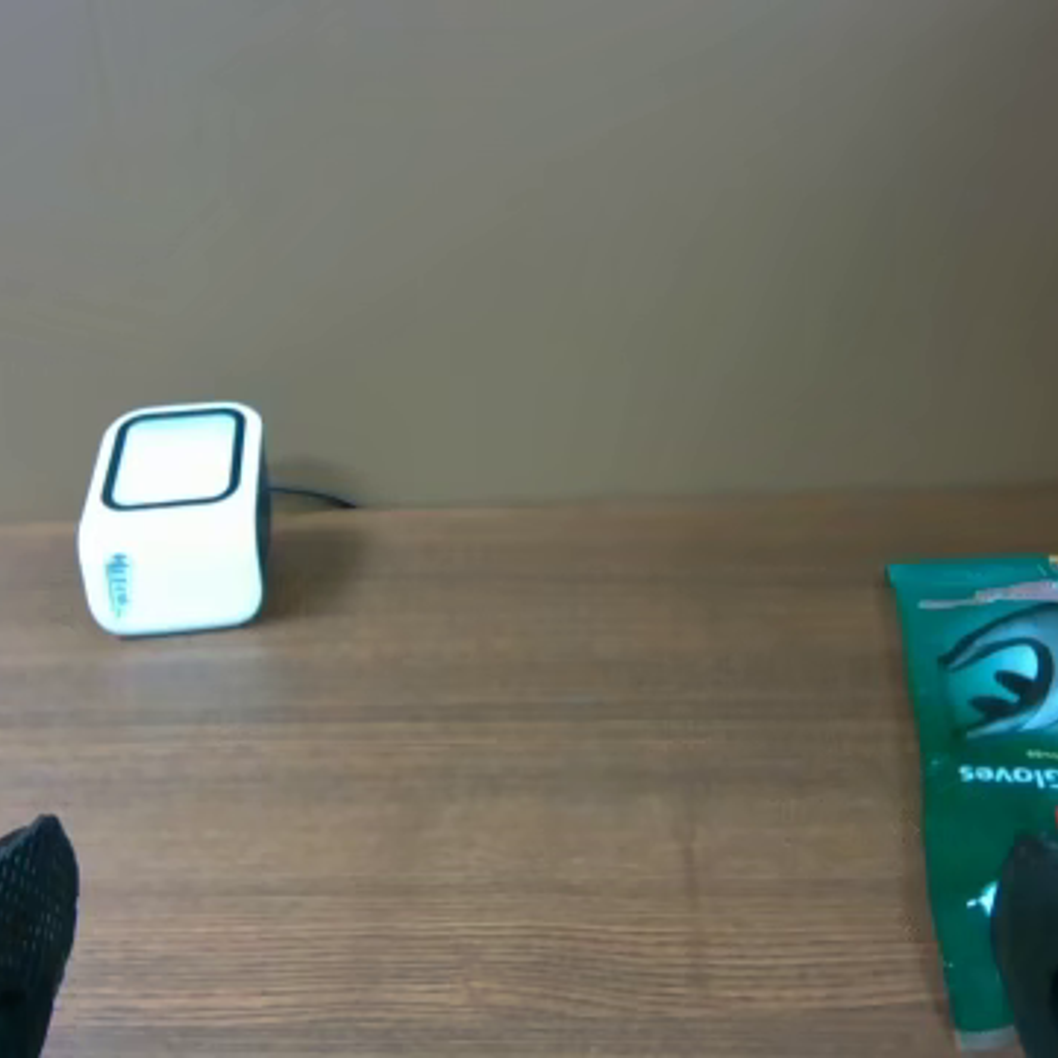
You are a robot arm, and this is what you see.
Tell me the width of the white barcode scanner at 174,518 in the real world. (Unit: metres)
Something like 0.094 metres.
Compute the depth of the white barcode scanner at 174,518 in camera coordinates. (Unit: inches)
It's 19.3 inches away.
